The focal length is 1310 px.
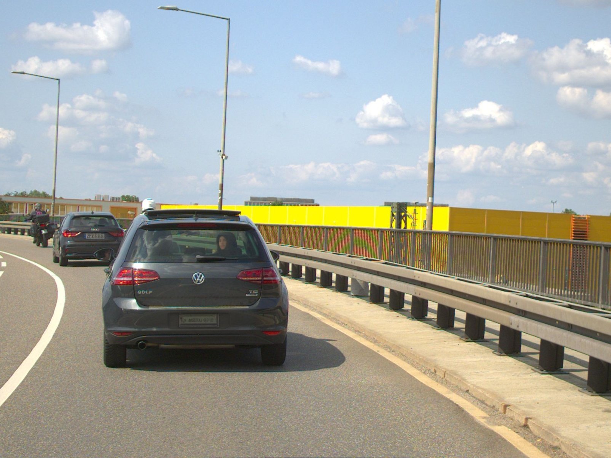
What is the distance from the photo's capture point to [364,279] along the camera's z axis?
67.3ft

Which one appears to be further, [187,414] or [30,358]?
[30,358]

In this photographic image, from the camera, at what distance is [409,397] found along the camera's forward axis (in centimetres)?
1047

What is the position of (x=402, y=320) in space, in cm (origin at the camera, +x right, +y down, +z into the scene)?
(122, 114, 1650)

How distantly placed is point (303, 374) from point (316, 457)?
156 inches

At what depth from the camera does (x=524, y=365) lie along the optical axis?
1186 cm

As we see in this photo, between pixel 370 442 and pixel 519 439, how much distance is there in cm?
99

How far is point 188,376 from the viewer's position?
11.7 m

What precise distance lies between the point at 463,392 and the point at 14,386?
373 cm

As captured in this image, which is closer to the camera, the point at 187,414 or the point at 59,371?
the point at 187,414

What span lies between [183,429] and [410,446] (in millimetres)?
1541

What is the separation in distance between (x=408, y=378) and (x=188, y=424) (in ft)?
10.2

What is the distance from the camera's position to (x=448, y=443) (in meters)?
8.43

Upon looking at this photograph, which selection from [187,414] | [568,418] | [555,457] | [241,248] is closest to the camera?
[555,457]

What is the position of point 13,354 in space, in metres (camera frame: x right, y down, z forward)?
(-2.95, 1.26, 13.21)

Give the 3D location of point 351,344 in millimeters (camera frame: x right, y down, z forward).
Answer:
(504, 1270, 14422)

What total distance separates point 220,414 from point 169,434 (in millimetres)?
1006

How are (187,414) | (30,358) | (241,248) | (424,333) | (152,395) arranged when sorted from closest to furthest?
(187,414)
(152,395)
(241,248)
(30,358)
(424,333)

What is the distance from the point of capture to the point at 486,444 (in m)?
8.38

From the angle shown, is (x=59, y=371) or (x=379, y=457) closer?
(x=379, y=457)

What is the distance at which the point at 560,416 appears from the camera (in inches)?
359

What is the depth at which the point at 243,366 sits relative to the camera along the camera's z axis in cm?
1187

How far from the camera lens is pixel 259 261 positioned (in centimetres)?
1126
